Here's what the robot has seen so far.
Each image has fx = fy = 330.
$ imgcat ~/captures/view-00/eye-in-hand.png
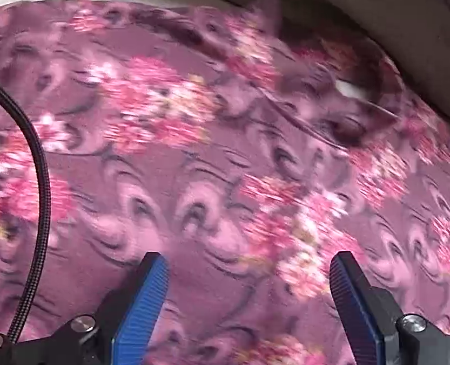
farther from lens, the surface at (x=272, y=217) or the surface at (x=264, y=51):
the surface at (x=264, y=51)
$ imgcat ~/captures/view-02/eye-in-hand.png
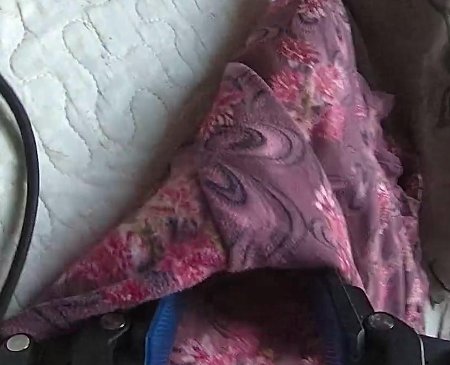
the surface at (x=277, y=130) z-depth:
115 mm
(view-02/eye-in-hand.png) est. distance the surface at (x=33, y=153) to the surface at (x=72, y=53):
43 mm
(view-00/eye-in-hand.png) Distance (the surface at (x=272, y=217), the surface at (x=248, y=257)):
21 mm
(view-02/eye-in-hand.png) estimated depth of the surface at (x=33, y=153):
87 mm
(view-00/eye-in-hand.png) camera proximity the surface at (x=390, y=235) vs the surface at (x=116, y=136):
the surface at (x=116, y=136)
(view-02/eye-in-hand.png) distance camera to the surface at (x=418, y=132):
308 mm
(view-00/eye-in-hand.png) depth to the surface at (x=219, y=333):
107 mm
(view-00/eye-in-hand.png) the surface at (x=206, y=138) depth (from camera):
142 mm
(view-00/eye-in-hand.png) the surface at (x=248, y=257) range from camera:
123 mm
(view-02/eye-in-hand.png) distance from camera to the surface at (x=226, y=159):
106 mm
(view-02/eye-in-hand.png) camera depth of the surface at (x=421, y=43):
254 mm
